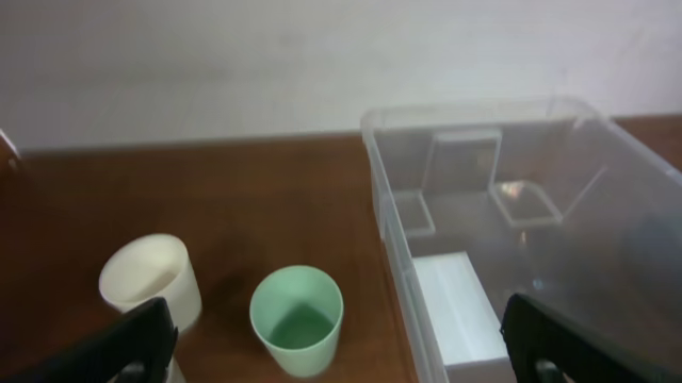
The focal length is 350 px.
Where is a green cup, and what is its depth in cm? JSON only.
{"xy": [296, 299], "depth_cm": 33.6}
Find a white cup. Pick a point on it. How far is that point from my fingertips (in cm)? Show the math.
Where the fingertips would meet: at (338, 314), depth: about 9.5 cm
White cup: at (147, 271), depth: about 35.8 cm
Forward = object depth - fingertip depth = 35.8 - 9.5 = 26.3 cm
Right of the fingertips: about -20.2 cm
Down from the fingertips: about 4.9 cm
Total distance = sqrt(forward^2 + right^2 + down^2) = sqrt(26.3^2 + (-20.2)^2 + 4.9^2) = 33.5 cm
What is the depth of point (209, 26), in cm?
50.3
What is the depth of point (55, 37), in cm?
50.0
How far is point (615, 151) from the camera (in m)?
0.367
